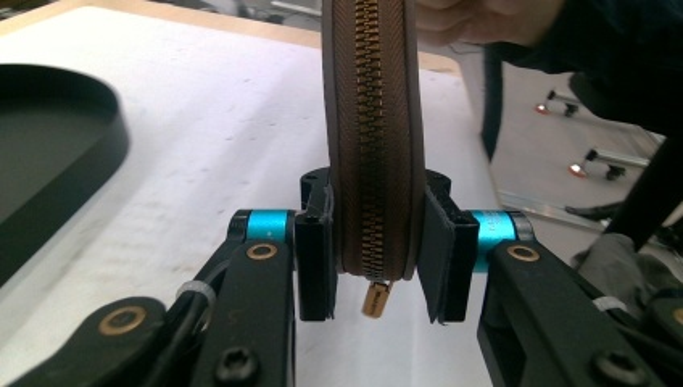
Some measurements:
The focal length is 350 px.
- In this picture, how far from the camera is the brown pouch (millimeters)? Roughly is fine. If it isn't there, say "N/A".
- I'd estimate 91 millimeters.
- What depth does the camera see the spot at pixel column 432, row 252 at (millimeters)? Roughly is fine.
- It's about 87 millimeters away.
- What's the depth to the spot at pixel column 403, row 136 (millimeters)? Roughly is fine.
- About 90 millimeters from the camera.
